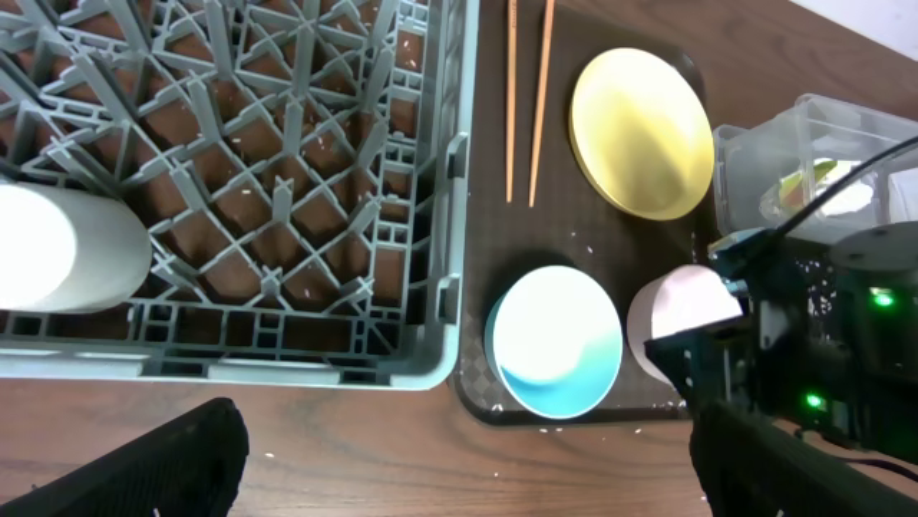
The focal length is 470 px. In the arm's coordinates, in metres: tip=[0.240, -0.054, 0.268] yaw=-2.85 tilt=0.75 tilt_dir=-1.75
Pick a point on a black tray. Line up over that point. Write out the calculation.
Black tray: pixel (571, 231)
Where the gripper would land: (336, 377)
Offset right in the image ≈ 0.225 m
Offset up in the image ≈ 0.127 m
Image right, in the arm's axes = (cos(yaw), sin(yaw)) = (cos(-2.85), sin(-2.85)) = (-0.958, -0.287)
Image up, in the arm's axes = (-sin(yaw), cos(yaw)) = (0.287, -0.958)
Move = offset right × image right + offset up × image up = 0.225 × (-0.958, -0.287) + 0.127 × (0.287, -0.958) = (-0.179, -0.186) m
Goal = tip + move = (0.240, -0.054) + (-0.179, -0.186) = (0.061, -0.240) m
Distance to move = √((-0.179)² + (-0.186)²) = 0.258 m
Lined up before the move (within 0.02 m)? 0.258 ≥ 0.02, so no
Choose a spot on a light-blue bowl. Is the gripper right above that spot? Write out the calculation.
Light-blue bowl: pixel (552, 328)
Where the gripper would land: (336, 377)
Offset right in the image ≈ 0.197 m
Offset up in the image ≈ 0.035 m
Image right, in the arm's axes = (cos(yaw), sin(yaw)) = (cos(-2.85), sin(-2.85)) = (-0.958, -0.287)
Image up, in the arm's axes = (-sin(yaw), cos(yaw)) = (0.287, -0.958)
Move = offset right × image right + offset up × image up = 0.197 × (-0.958, -0.287) + 0.035 × (0.287, -0.958) = (-0.179, -0.090) m
Goal = tip + move = (0.240, -0.054) + (-0.179, -0.090) = (0.061, -0.144) m
Distance to move = √((-0.179)² + (-0.090)²) = 0.200 m
Lined up (within 0.02 m)? 0.200 ≥ 0.02, so no
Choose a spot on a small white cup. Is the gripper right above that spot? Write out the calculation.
Small white cup: pixel (75, 239)
Where the gripper would land: (336, 377)
Offset right in the image ≈ -0.126 m
Offset up in the image ≈ 0.066 m
Image right, in the arm's axes = (cos(yaw), sin(yaw)) = (cos(-2.85), sin(-2.85)) = (-0.958, -0.287)
Image up, in the arm's axes = (-sin(yaw), cos(yaw)) = (0.287, -0.958)
Move = offset right × image right + offset up × image up = -0.126 × (-0.958, -0.287) + 0.066 × (0.287, -0.958) = (0.140, -0.027) m
Goal = tip + move = (0.240, -0.054) + (0.140, -0.027) = (0.380, -0.081) m
Distance to move = √(0.140² + (-0.027)²) = 0.143 m
Lined up (within 0.02 m)? 0.143 ≥ 0.02, so no
